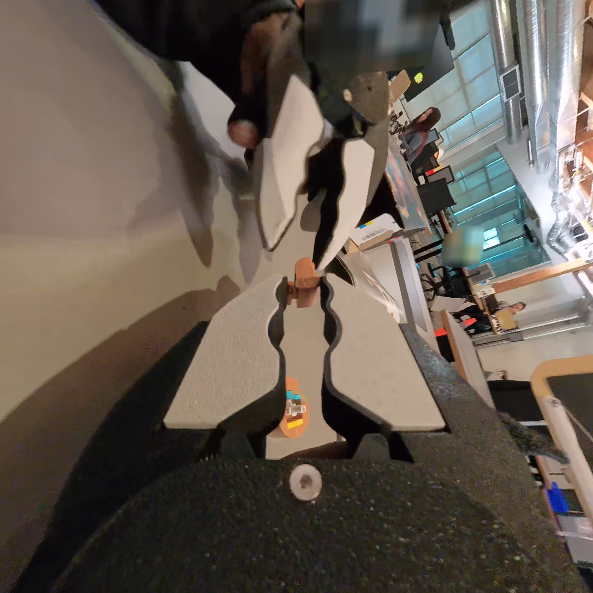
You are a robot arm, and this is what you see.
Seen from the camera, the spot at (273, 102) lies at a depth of 0.138 m.
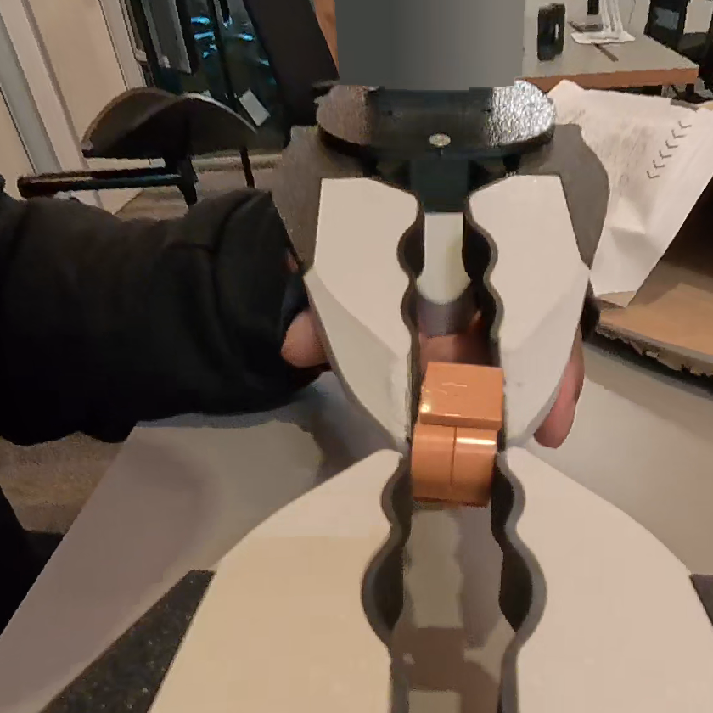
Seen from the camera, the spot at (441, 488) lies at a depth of 0.132 m.
